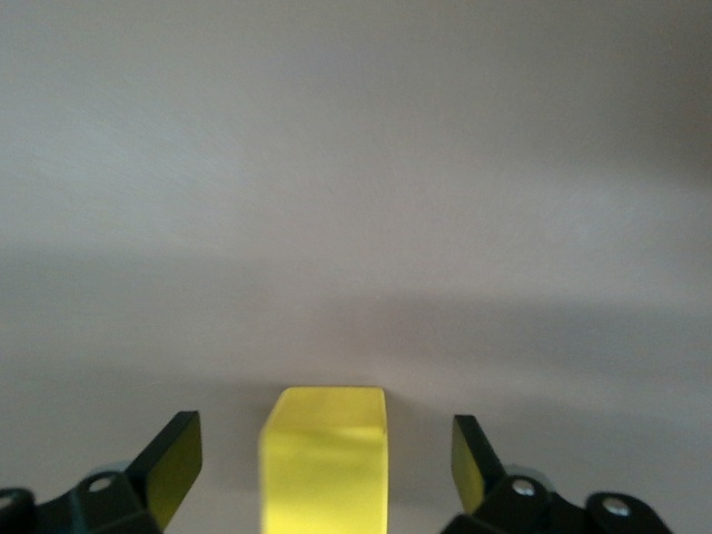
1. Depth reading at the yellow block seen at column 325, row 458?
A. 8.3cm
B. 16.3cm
B. 16.3cm
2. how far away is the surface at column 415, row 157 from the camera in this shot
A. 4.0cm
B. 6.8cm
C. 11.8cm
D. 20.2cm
D. 20.2cm
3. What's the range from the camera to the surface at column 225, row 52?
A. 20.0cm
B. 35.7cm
A. 20.0cm
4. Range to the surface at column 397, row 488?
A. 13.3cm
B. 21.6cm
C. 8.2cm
B. 21.6cm
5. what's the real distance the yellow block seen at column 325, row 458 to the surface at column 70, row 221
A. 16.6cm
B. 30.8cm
A. 16.6cm
